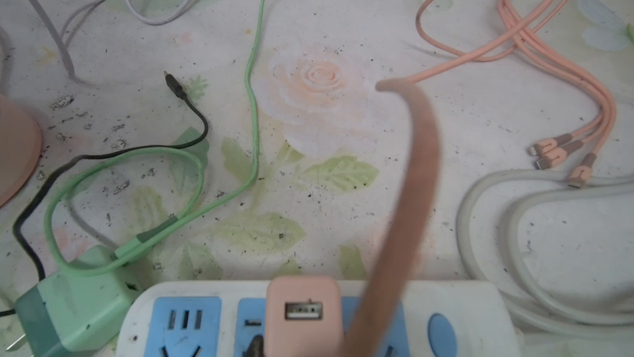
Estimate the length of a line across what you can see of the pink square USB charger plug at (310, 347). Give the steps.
Real size: about 2.3 cm
Endpoints: (264, 347), (338, 347)
Size in the image = 338 - 264 = 74 px
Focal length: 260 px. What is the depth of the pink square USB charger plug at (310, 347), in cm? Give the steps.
Distance from the camera = focal length * real size / size in the image = 260 * 2.3 / 74 = 8.1 cm
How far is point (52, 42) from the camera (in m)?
0.244
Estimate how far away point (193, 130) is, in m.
0.206
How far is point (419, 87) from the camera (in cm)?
22.5
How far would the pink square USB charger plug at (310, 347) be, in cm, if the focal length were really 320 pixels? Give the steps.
Distance from the camera = focal length * real size / size in the image = 320 * 2.3 / 74 = 9.9 cm
